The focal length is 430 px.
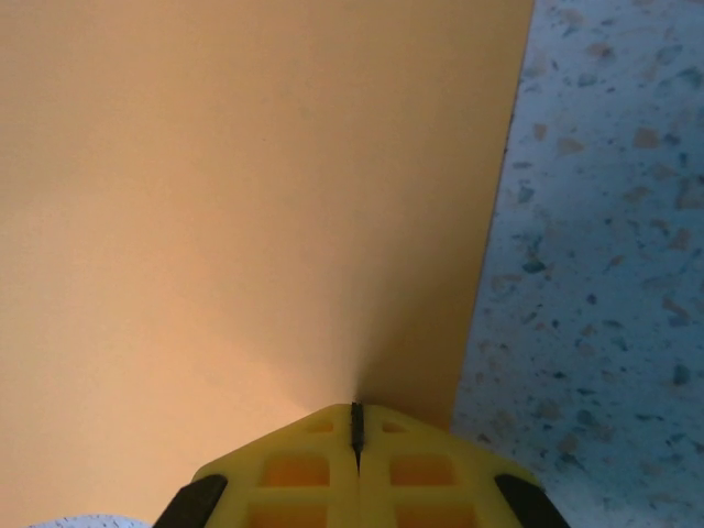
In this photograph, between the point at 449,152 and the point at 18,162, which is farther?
the point at 18,162

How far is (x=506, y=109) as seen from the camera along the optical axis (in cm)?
6.4

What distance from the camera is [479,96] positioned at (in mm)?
65

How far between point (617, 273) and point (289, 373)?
0.070 metres

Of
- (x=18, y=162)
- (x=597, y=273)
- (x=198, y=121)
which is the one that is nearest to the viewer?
(x=597, y=273)

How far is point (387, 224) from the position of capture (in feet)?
0.256

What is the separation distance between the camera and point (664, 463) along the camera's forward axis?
2.71 inches

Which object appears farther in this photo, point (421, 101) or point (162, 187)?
point (162, 187)

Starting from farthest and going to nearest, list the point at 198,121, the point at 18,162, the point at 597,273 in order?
the point at 18,162
the point at 198,121
the point at 597,273

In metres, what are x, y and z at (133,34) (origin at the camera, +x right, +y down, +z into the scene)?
(-0.047, -0.050, 0.091)

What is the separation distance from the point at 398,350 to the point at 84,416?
12.4 centimetres

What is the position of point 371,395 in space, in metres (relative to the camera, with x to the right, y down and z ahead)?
(0.004, 0.027, 0.092)

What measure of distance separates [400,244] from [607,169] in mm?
34

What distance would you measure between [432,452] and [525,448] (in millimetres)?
21

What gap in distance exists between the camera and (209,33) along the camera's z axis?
0.270ft

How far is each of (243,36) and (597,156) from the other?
0.064m

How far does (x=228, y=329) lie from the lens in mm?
106

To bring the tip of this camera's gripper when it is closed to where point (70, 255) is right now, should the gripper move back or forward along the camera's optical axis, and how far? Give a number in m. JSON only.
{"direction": "forward", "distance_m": 0.030}

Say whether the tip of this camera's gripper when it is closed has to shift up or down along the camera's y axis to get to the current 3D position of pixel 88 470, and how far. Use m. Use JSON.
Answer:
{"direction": "down", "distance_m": 0.041}

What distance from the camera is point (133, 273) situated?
0.115 meters

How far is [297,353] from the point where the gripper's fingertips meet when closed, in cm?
2.1

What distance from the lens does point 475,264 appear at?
7.3cm

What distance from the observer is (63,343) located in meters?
0.138

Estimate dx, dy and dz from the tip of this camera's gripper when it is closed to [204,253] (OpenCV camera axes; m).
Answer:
(-0.037, -0.038, 0.009)

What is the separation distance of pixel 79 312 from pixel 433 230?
11.3 cm

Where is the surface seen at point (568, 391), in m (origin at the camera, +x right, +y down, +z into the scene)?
(0.036, 0.021, 0.072)
